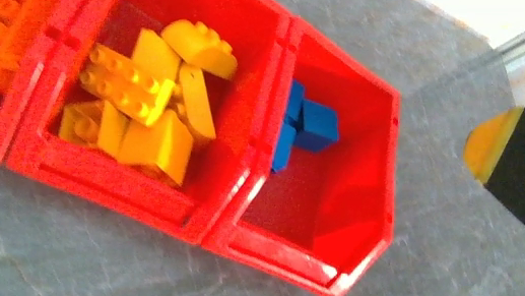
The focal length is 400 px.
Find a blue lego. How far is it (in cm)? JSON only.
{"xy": [319, 120], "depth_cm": 34.8}
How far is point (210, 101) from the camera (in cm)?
32.4
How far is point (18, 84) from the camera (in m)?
0.19
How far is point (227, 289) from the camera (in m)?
0.29
